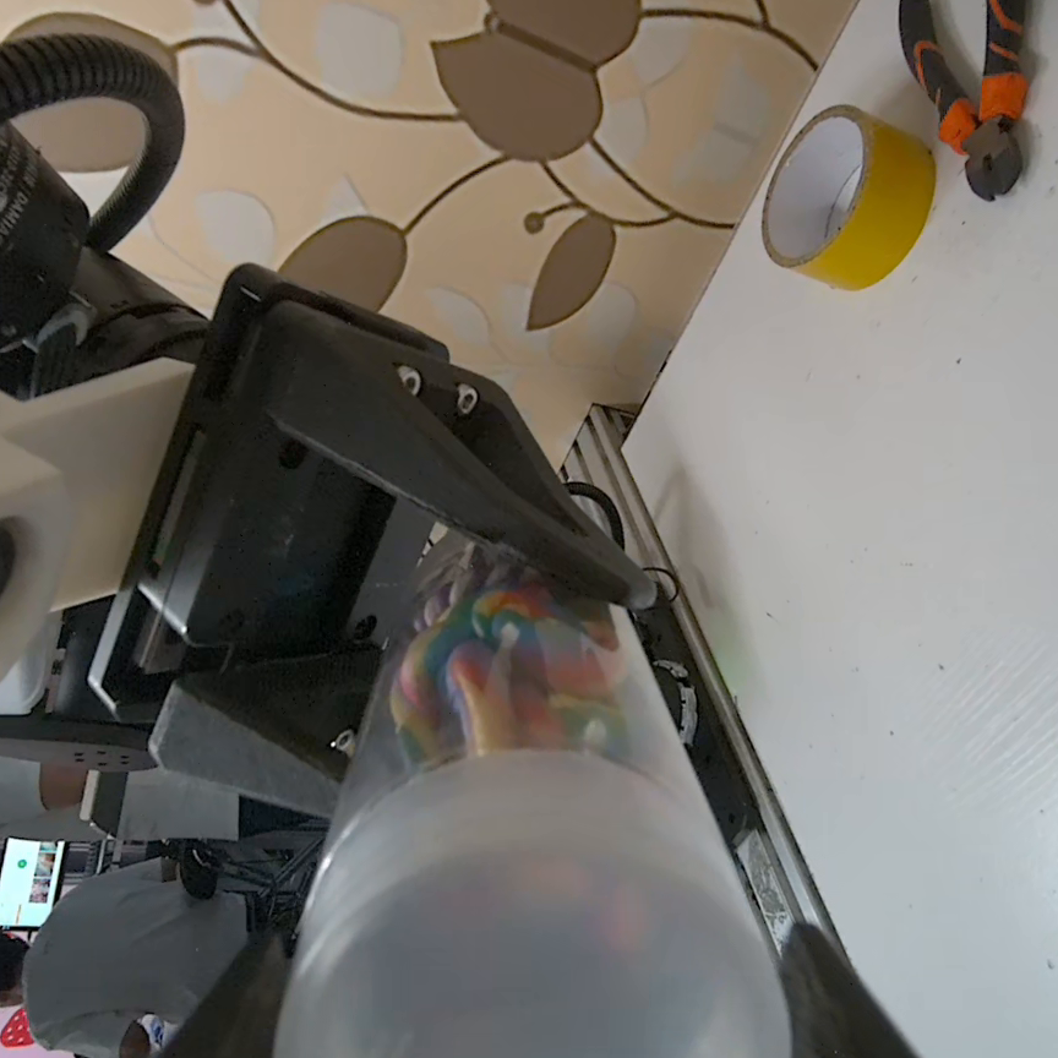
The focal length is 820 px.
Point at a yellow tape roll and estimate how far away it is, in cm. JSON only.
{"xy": [847, 205], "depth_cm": 49.0}
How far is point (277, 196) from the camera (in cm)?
63.5
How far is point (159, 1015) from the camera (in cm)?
279.7
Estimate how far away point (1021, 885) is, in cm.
35.6
